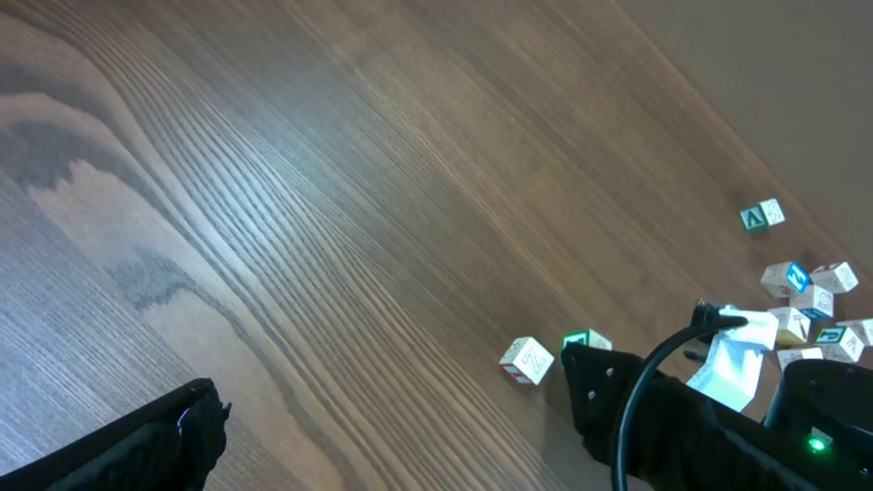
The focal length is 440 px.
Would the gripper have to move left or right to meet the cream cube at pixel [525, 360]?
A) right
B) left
A
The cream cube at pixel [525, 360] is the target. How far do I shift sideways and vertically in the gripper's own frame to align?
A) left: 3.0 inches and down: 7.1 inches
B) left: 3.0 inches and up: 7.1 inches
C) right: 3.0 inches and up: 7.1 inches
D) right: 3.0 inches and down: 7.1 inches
D
